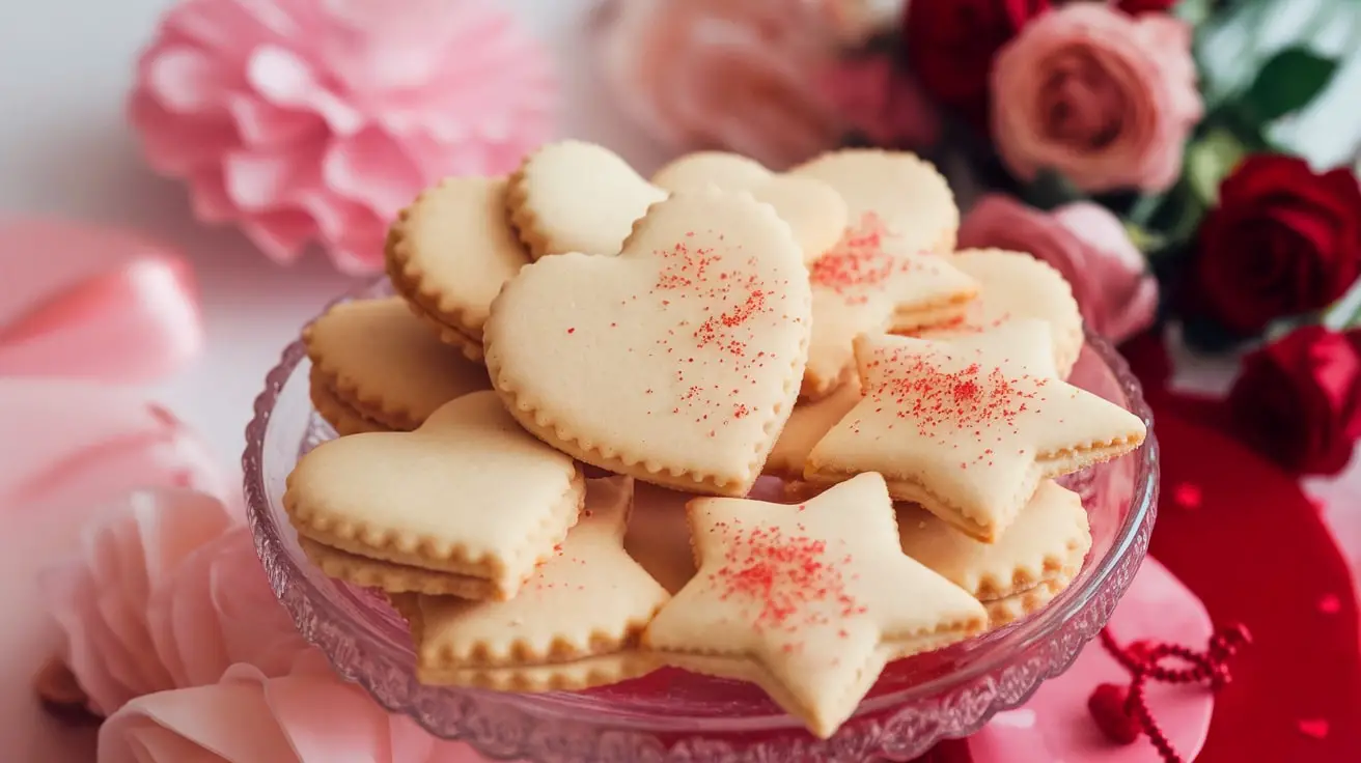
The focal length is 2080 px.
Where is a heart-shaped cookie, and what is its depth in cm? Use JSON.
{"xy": [663, 344], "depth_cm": 45.4}
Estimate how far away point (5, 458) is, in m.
0.576
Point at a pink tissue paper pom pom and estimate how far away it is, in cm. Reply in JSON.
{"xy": [164, 600], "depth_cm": 50.6}
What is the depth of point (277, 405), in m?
0.514
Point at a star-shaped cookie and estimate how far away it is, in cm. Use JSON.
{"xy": [971, 424], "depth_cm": 45.0}
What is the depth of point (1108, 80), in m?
0.639
